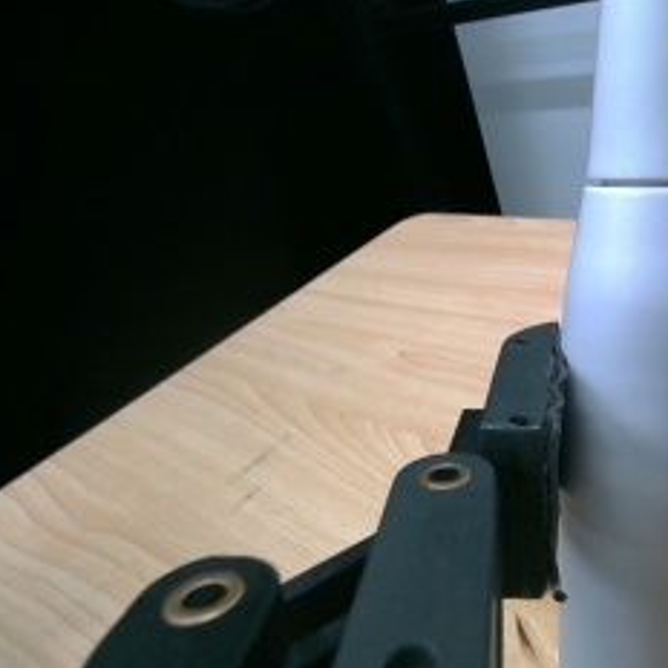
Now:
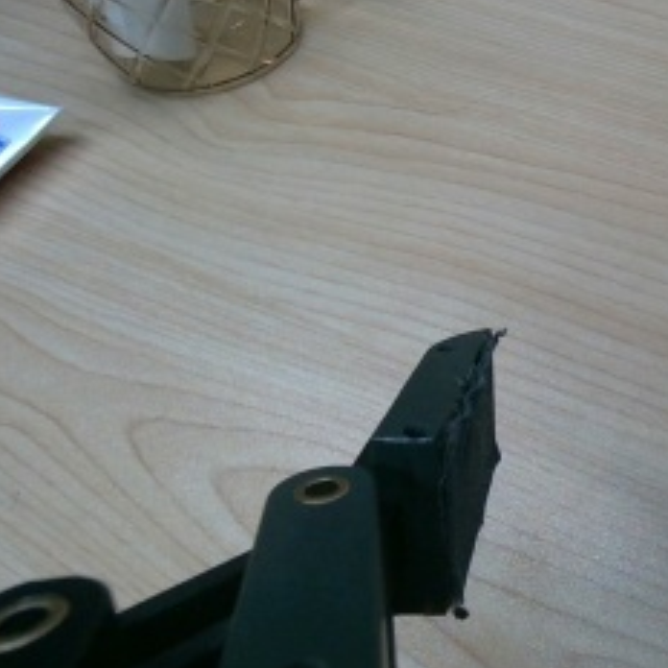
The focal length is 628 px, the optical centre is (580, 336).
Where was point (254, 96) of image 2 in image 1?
out of view
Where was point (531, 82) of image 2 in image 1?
out of view
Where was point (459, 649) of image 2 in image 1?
out of view
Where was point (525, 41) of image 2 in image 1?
out of view
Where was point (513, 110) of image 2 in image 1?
out of view
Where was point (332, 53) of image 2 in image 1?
out of view
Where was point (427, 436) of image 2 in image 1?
on the gripper
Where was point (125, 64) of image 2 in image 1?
out of view
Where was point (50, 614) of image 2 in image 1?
on the gripper
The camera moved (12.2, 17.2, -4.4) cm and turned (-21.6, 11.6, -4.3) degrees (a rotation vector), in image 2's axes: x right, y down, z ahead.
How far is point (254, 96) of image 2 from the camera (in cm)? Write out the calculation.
Match in image 1: out of view, so can't triangulate
Depth ~ 22.1 cm
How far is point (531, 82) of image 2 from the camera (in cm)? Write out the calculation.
Match in image 1: out of view, so can't triangulate
Depth ~ 22.3 cm
